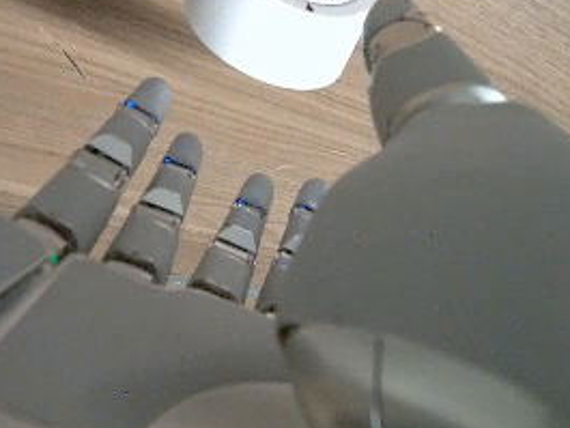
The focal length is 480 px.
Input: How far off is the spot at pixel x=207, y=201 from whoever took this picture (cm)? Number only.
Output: 38.0
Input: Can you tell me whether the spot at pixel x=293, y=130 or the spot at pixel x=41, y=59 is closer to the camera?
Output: spot at pixel x=41, y=59
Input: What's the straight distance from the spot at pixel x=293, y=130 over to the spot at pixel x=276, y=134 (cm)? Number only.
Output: 1.2
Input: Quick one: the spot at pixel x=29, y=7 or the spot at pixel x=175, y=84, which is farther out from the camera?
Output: spot at pixel x=175, y=84
